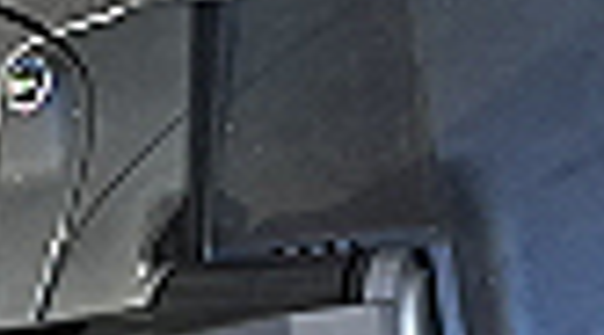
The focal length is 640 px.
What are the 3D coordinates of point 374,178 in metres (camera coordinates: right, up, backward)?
(0.052, -0.007, -0.476)

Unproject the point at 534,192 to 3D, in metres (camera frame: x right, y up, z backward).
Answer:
(0.142, -0.015, -0.407)

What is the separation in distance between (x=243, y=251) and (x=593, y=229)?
23.9 cm

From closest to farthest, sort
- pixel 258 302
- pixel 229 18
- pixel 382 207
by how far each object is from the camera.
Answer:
1. pixel 258 302
2. pixel 382 207
3. pixel 229 18

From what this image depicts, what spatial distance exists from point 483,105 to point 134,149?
0.924 ft

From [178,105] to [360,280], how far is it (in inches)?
9.69

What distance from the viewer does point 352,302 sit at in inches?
13.60

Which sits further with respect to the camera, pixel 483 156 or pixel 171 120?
pixel 171 120

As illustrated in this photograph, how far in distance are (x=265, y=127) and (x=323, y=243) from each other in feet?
0.369

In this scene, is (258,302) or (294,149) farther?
(294,149)

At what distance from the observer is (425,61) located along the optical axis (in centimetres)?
45.4

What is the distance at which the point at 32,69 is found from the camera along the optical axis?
23.17 inches

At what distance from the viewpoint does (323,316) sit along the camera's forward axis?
27.7 cm

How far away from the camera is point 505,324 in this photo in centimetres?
39.5

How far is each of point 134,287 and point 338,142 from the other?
196 mm

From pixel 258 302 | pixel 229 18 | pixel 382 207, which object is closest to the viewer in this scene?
pixel 258 302

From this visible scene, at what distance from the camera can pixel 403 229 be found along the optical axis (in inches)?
17.97

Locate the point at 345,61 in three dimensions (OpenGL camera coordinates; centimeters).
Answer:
(3.5, 8.6, -51.8)

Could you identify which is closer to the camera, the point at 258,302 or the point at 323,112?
the point at 258,302

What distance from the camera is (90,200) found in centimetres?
53.6

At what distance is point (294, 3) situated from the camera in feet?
1.830

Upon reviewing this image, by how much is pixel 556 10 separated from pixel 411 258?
0.194m

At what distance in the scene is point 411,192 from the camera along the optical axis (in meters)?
0.461
